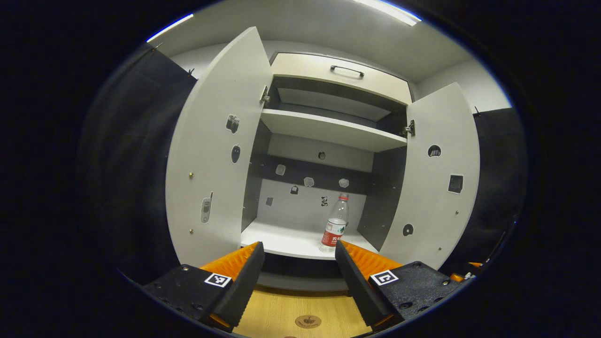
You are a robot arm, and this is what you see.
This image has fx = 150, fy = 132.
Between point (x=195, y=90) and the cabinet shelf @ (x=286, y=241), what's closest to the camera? Point (x=195, y=90)
